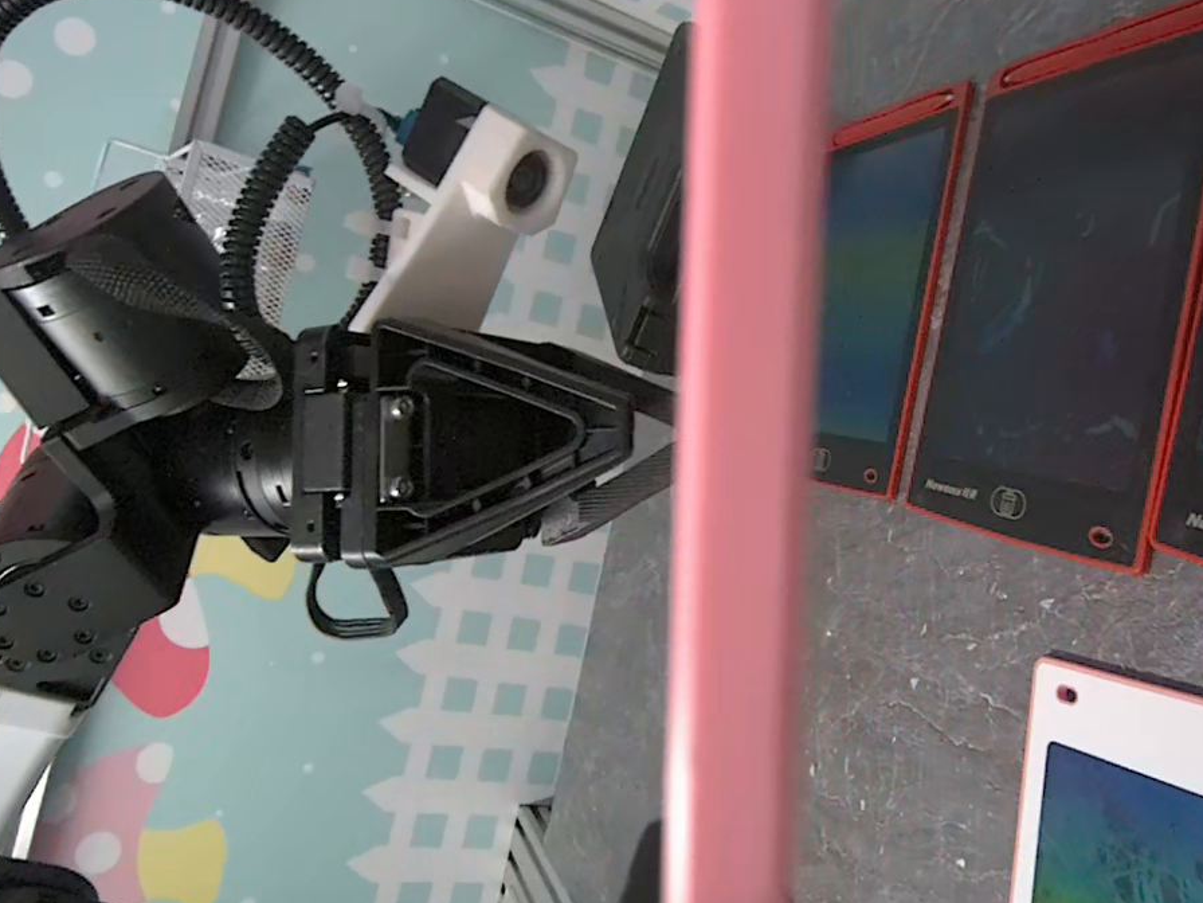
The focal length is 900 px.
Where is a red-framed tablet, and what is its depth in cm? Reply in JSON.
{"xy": [1105, 118], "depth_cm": 40.8}
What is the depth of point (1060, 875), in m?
0.346
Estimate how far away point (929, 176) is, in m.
0.517
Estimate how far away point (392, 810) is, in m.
0.852
